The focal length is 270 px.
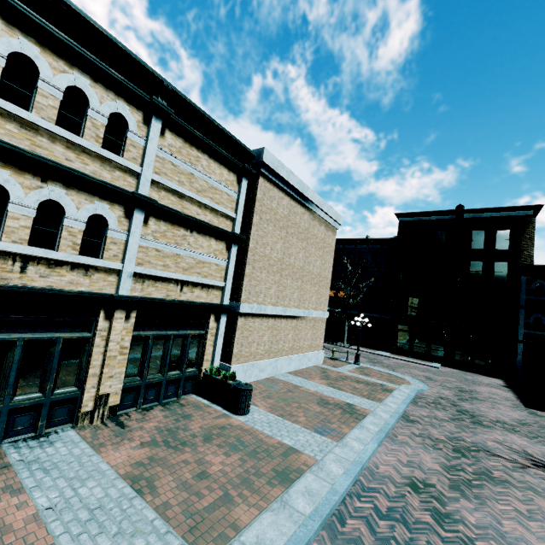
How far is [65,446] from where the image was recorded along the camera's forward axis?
6061 millimetres

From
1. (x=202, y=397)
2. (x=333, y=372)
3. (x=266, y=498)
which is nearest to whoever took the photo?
(x=266, y=498)

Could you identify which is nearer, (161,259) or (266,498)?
(266,498)

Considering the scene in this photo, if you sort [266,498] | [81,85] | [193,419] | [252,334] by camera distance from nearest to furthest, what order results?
[266,498] → [81,85] → [193,419] → [252,334]

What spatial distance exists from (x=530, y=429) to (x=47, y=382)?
58.5ft

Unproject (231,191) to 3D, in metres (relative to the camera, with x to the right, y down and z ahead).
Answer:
(-1.62, -3.23, 10.90)

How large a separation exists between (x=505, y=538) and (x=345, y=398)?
678 cm

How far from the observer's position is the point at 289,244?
1469 cm

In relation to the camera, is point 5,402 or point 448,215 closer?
point 5,402

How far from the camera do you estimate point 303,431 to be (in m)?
8.33

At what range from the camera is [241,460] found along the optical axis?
652 cm

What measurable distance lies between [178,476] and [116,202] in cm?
676

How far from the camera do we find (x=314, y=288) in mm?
17454

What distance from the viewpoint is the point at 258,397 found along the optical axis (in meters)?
10.7

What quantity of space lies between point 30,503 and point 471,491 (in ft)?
30.5

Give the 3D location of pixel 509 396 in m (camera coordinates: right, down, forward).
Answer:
(14.97, 7.84, 17.27)

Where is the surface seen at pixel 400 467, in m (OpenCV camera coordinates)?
(3.44, 5.25, 7.37)

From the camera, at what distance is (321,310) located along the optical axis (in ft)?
60.6

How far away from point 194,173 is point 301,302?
964cm

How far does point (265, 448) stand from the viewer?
714 cm

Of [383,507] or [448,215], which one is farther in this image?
[448,215]

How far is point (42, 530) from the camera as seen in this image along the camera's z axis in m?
4.08

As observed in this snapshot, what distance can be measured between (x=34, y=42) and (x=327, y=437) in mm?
12228
